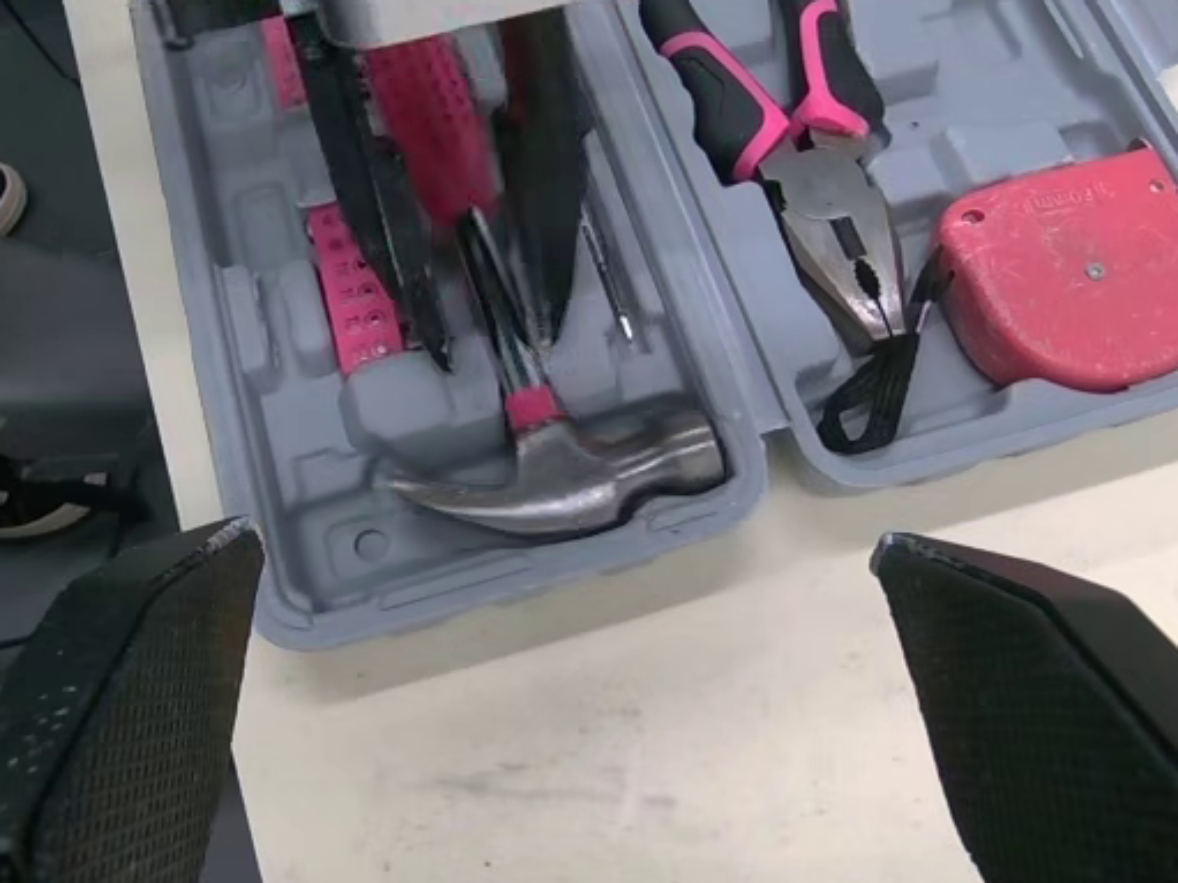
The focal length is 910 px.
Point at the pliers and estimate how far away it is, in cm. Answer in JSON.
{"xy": [805, 148], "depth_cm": 22.9}
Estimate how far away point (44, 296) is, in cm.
37.1
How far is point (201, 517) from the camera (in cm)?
22.4
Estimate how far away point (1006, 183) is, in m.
0.216
